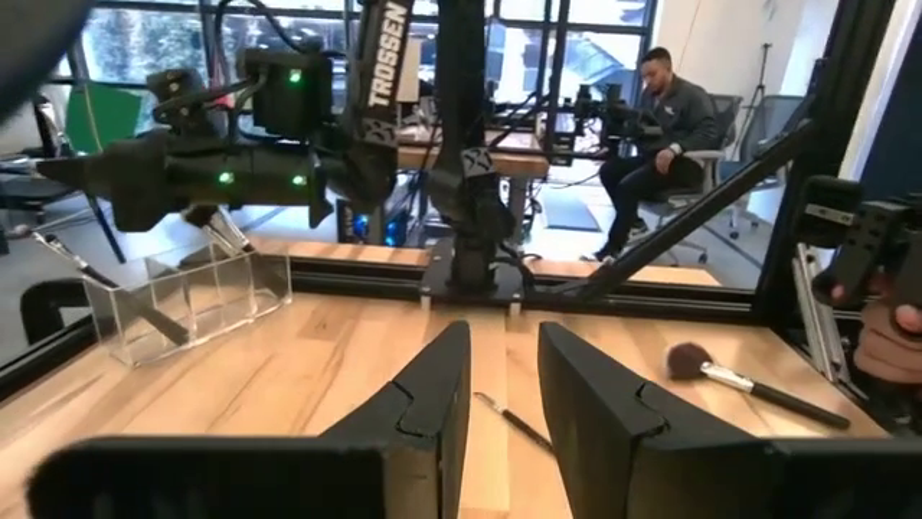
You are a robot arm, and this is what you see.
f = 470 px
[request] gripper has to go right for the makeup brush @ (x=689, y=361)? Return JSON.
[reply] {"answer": true}
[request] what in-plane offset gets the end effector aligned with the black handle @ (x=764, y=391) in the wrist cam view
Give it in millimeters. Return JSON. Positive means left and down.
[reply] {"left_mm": -261, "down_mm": 196}
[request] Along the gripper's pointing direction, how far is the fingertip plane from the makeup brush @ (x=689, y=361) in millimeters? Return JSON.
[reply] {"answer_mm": 298}
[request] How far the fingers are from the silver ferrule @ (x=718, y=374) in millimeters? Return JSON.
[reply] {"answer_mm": 417}
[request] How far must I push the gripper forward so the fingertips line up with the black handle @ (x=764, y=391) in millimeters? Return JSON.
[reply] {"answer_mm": 259}
